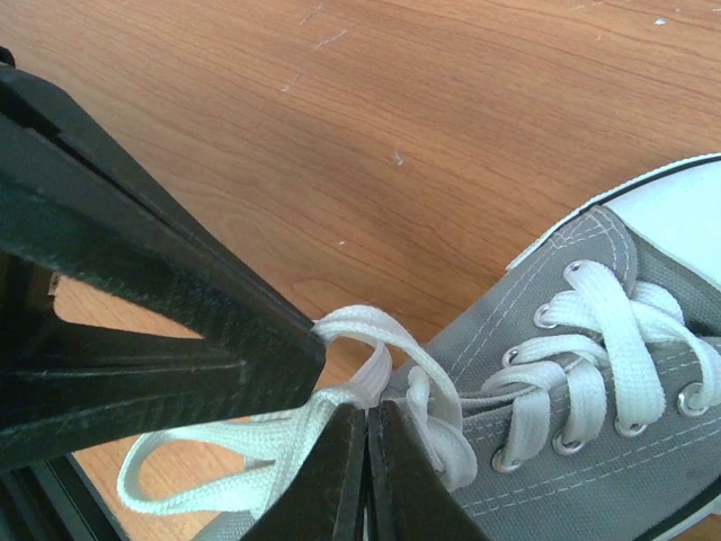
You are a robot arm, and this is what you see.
Input: Find the depth of point (345, 277). Measure in cm.
Output: 19.9 cm.
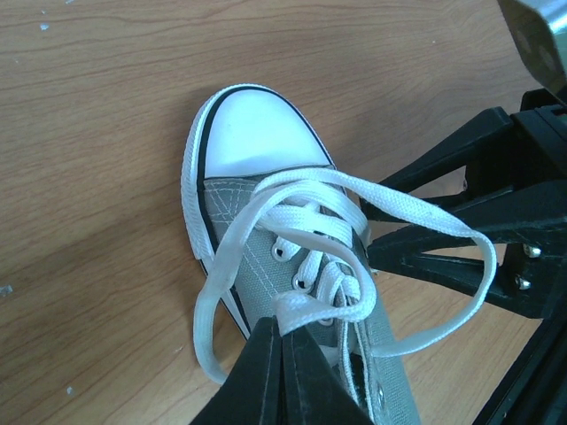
Input: Find the depth of point (93, 393). Measure in cm.
Output: 14.5 cm.
